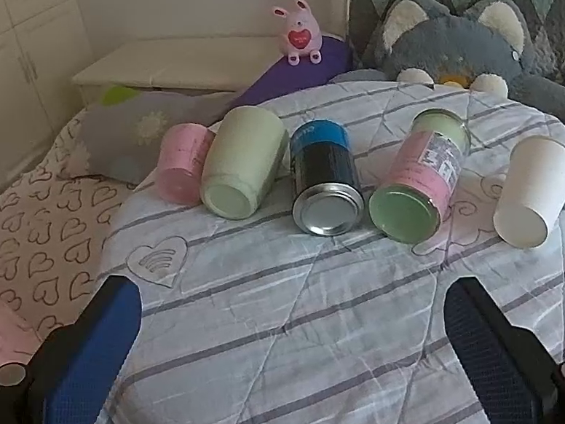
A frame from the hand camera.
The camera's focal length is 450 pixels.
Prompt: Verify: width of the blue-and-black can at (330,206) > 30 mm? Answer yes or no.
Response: yes

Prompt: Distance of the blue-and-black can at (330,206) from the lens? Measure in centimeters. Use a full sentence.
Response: The blue-and-black can at (330,206) is at a depth of 39.4 cm.

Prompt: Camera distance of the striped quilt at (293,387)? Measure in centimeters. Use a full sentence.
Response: The range from the camera to the striped quilt at (293,387) is 28.9 cm.

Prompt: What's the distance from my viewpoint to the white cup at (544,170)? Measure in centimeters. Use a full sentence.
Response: The z-distance from the camera to the white cup at (544,170) is 35.0 cm.

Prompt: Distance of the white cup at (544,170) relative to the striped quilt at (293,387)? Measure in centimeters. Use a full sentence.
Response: A string stretched from the striped quilt at (293,387) to the white cup at (544,170) would measure 27.4 cm.

